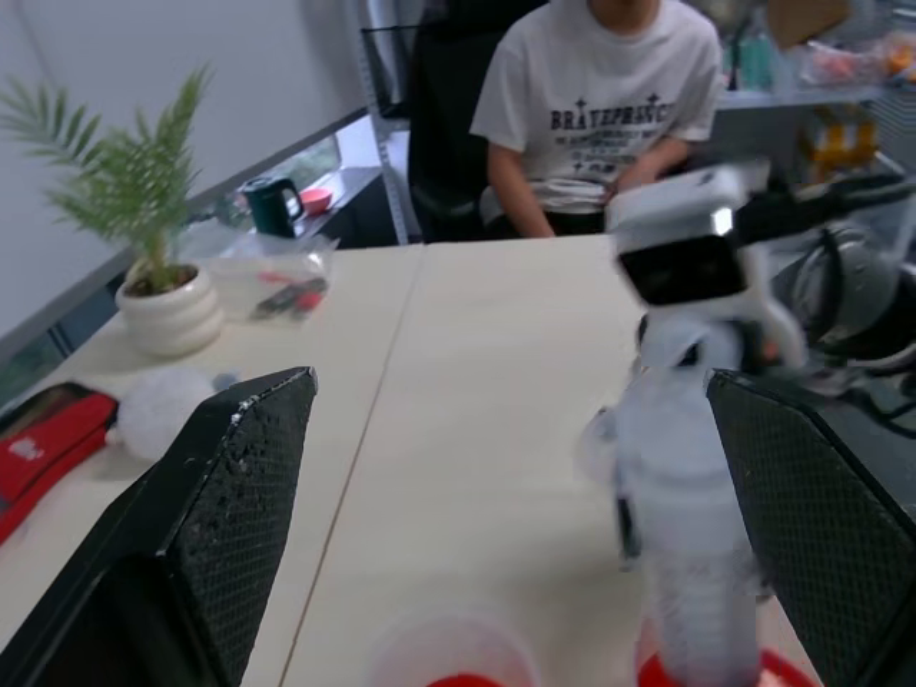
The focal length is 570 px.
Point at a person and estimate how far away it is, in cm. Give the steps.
Position in the image: (601, 116)
Edge pixels: (473, 119), (713, 119)
Apparent size = 713 - 473 = 240 px
Actual size ≈ 52.8 cm
Distance from the camera = focal length · actual size / apparent size = 570 · 52.8 / 240 = 125.4 cm
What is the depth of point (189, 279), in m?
0.611
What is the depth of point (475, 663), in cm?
26.4
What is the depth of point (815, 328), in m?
0.294
